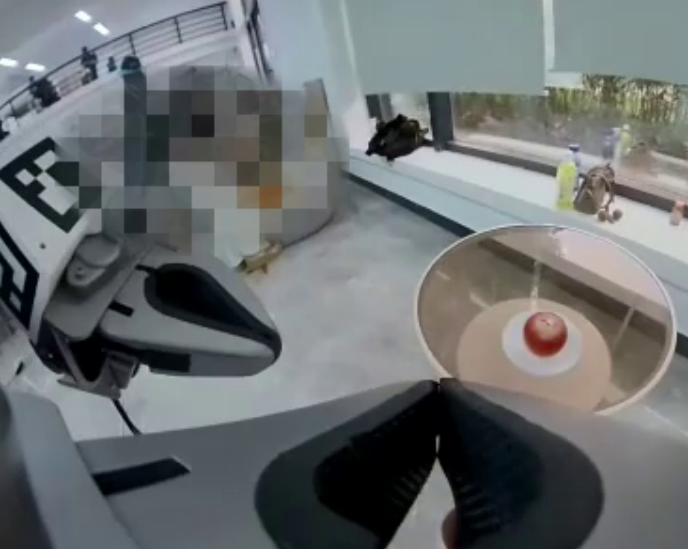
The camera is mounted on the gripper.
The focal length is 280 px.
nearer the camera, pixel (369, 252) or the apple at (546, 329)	apple at (546, 329)
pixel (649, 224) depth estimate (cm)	63.9
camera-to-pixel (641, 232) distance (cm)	63.3
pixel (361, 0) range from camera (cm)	158.6
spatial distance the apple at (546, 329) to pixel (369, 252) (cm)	137.9
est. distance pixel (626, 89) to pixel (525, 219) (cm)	75.7
